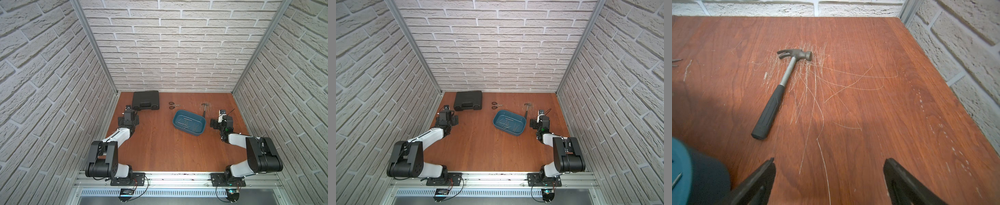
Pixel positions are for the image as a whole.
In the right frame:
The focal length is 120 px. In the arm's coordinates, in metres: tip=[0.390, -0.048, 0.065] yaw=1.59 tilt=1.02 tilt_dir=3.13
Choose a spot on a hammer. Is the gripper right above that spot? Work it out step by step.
Hammer: pixel (781, 86)
Where the gripper would land: (831, 170)
Gap right in the image ≈ -0.076 m
Gap up in the image ≈ 0.101 m
Image right, in the arm's axes = (cos(yaw), sin(yaw)) = (cos(1.59), sin(1.59)) = (-0.019, 1.000)
Image up, in the arm's axes = (-sin(yaw), cos(yaw)) = (-1.000, -0.019)
Move = gap right × image right + gap up × image up = -0.076 × (-0.019, 1.000) + 0.101 × (-1.000, -0.019) = (-0.100, -0.078) m
Target = tip + move = (0.390, -0.048) + (-0.100, -0.078) = (0.290, -0.126) m
Length of the move = √((-0.100)² + (-0.078)²) = 0.127 m
Lined up (within 0.02 m)? 0.127 ≥ 0.02, so no
